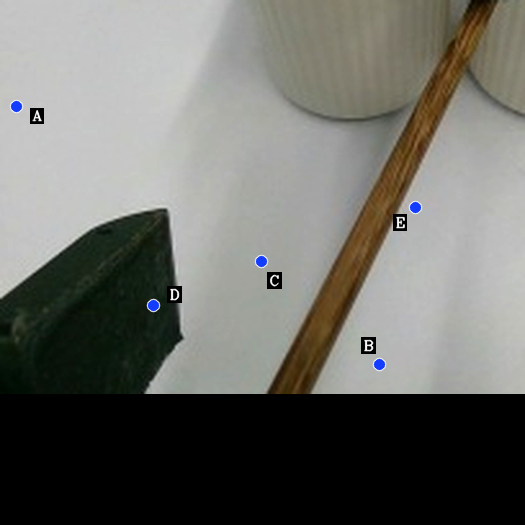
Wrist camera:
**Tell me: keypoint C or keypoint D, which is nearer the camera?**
keypoint D

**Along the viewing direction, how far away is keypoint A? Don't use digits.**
thirty-one centimetres

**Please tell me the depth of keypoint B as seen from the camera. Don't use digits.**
twenty-one centimetres

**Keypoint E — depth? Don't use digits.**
twenty-three centimetres

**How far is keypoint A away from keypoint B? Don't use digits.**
twenty-two centimetres

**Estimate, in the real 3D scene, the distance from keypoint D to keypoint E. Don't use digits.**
seventeen centimetres

